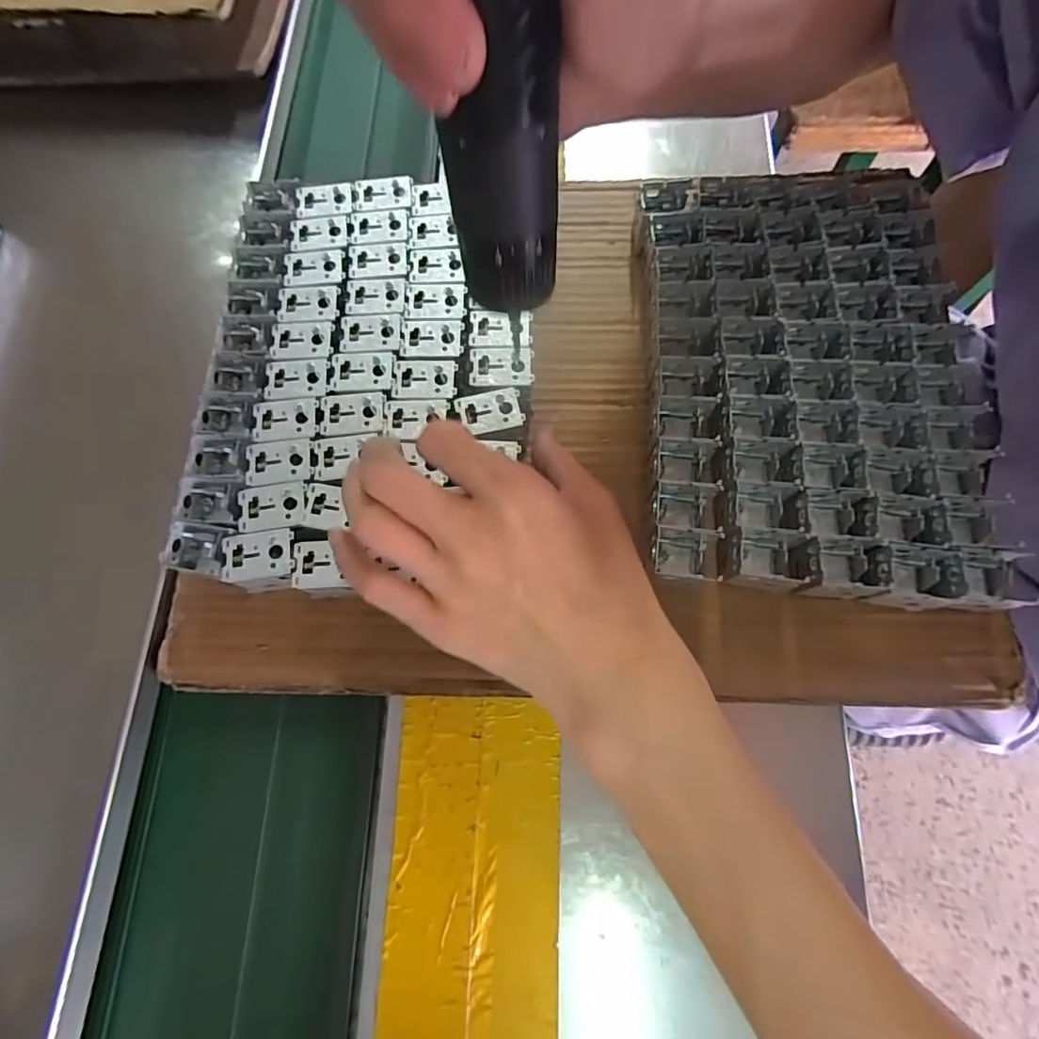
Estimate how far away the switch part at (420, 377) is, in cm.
27.2
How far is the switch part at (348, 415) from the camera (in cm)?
26.8
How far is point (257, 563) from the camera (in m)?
0.248
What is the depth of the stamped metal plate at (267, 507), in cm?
25.6
